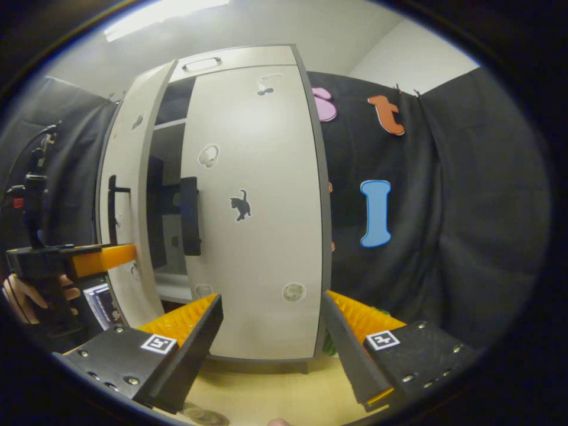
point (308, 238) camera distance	12.5 inches
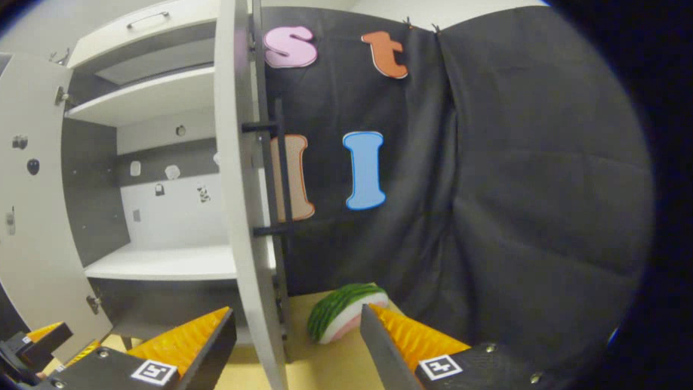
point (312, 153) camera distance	31.1 inches
